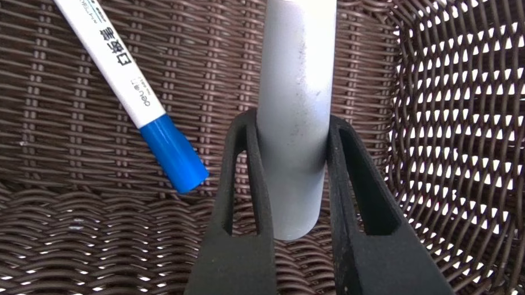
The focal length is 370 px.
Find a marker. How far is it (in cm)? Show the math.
Position in the image: (141, 99)
Edges: (95, 62), (123, 43)
Span in pixels = √((123 - 95)² + (62 - 43)²) = 34 px
Actual span ≈ 1.6 cm
Depth = focal length · actual span / span in pixels = 370 · 1.6 / 34 = 17.4 cm
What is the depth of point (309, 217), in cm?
16.8
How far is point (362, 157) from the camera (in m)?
0.142
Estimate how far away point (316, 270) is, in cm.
17.7
